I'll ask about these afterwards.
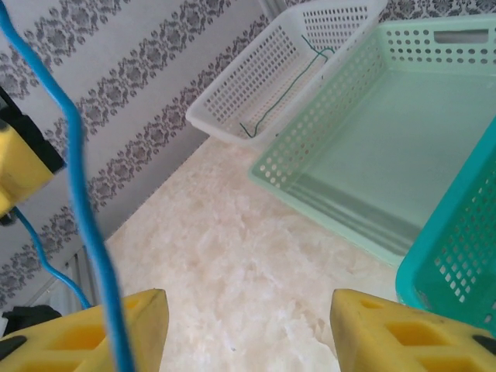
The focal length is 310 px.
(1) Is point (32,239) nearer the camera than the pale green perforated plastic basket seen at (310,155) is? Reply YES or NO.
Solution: NO
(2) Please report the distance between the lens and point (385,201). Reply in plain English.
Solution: 39.1 centimeters, roughly.
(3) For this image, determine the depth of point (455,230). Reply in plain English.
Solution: Somewhere near 24.7 centimeters.
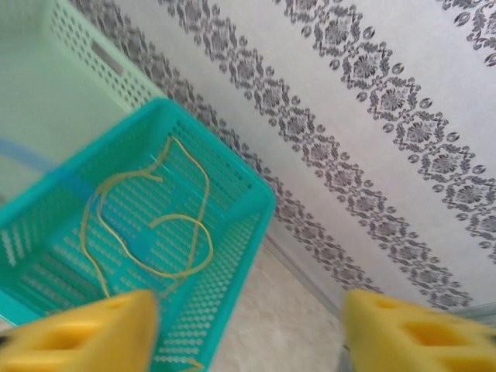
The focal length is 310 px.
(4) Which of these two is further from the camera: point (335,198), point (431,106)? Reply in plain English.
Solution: point (335,198)
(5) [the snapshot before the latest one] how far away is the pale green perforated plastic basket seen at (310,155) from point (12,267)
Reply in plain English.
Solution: About 69.5 centimeters, straight-line.
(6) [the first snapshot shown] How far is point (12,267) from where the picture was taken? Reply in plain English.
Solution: Point (12,267) sits about 67.7 centimeters away.
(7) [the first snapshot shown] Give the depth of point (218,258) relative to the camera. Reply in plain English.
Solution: 48.8 centimeters.
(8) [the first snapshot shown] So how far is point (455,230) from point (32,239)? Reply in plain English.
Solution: 78.6 centimeters or so.
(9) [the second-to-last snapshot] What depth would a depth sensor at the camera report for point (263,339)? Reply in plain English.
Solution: 37.1 centimeters or so.
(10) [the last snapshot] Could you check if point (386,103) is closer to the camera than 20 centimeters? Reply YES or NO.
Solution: NO
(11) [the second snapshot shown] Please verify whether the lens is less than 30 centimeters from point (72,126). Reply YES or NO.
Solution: NO
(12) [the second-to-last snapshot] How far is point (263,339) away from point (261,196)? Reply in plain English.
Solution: Roughly 22.6 centimeters in a straight line.
